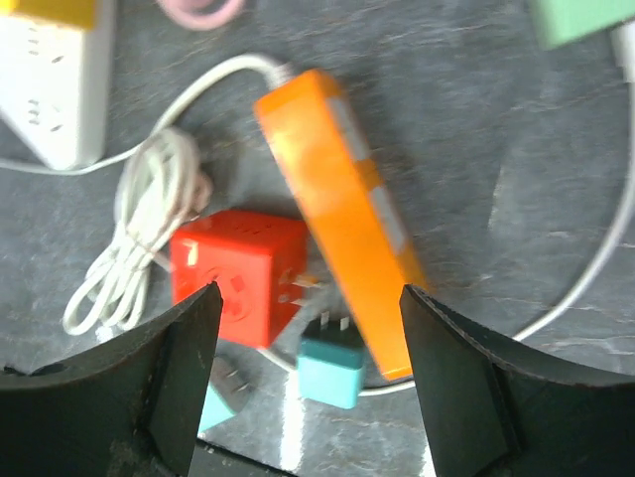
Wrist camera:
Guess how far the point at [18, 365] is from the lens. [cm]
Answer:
Close to 39.7 centimetres.
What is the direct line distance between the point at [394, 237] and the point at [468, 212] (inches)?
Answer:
Roughly 2.0 inches.
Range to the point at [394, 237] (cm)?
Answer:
Estimated at 19.2 centimetres.
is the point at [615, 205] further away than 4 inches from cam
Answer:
yes
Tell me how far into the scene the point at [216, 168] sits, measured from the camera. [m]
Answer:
0.254 metres.
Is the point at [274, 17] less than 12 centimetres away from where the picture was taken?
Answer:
no
